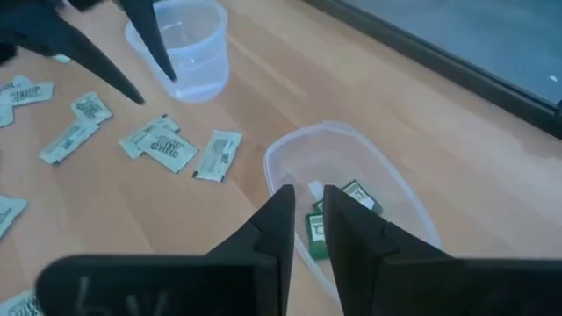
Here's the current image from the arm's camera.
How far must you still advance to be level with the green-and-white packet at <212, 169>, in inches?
Close to 7.1in.
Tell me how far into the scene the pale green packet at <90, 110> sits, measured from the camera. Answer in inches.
It's about 14.0in away.
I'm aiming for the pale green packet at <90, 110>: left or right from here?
My answer: left.
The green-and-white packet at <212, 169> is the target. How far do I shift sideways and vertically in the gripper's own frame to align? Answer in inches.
Go 3.2in left and 2.4in down.
